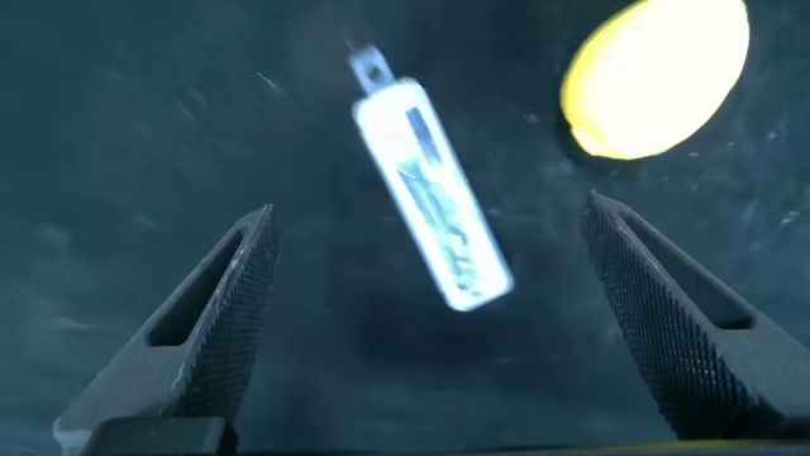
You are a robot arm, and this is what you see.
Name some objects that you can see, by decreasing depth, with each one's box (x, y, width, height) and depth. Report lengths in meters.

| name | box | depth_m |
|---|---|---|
| white usb flash drive | [349, 47, 164, 265] | 0.202 |
| yellow lemon | [561, 0, 188, 160] | 0.170 |

